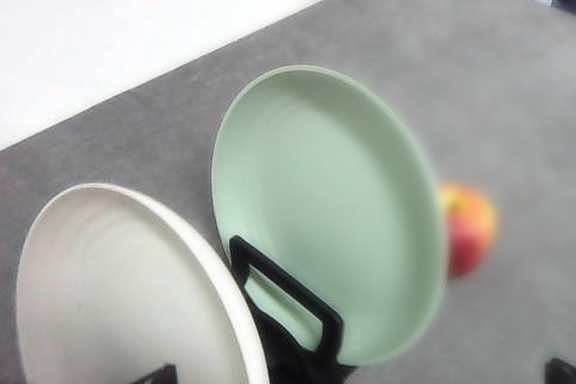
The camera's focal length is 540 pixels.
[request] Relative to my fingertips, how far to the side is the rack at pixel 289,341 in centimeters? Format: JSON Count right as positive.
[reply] {"right_cm": -5.3}
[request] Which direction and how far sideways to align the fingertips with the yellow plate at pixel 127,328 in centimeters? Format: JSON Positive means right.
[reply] {"right_cm": -13.7}
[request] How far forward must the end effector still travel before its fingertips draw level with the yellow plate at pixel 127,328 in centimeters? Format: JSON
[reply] {"value_cm": 17.3}
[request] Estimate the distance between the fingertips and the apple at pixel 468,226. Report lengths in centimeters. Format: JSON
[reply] {"value_cm": 32.1}
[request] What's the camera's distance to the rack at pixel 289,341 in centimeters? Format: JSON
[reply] {"value_cm": 39.7}
